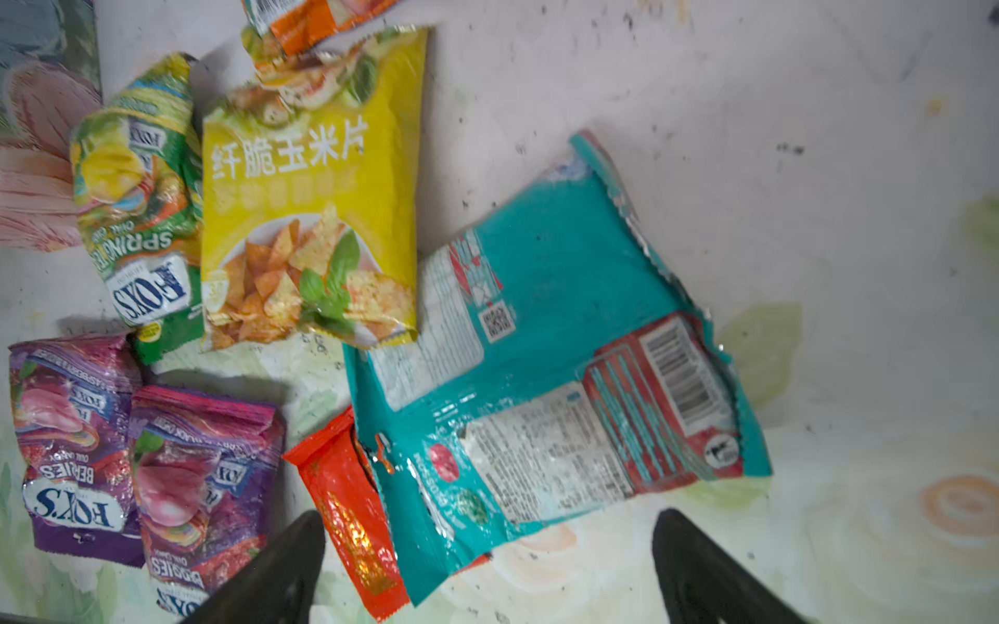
Q: What's the horizontal offset of the red packet located at column 353, row 501 from the tool tip in this view in inches? Roughly is fine.
A: 3 left
Q: Tell me how far into the scene the red packet located at column 353, row 501 sits, measured from the camera. I need it in inches. Roughly is fine. Digits only.
A: 7
